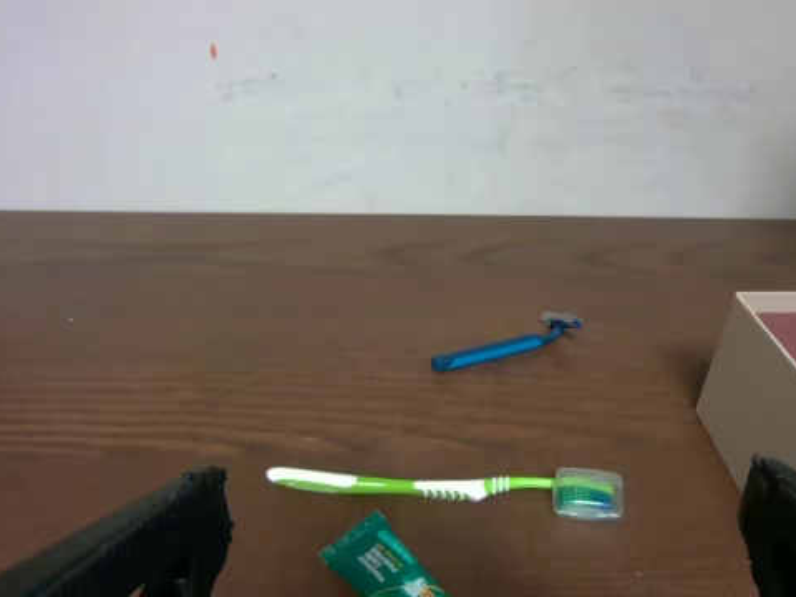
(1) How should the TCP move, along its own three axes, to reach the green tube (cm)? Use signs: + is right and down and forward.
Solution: -4.9, +14.6, +10.1
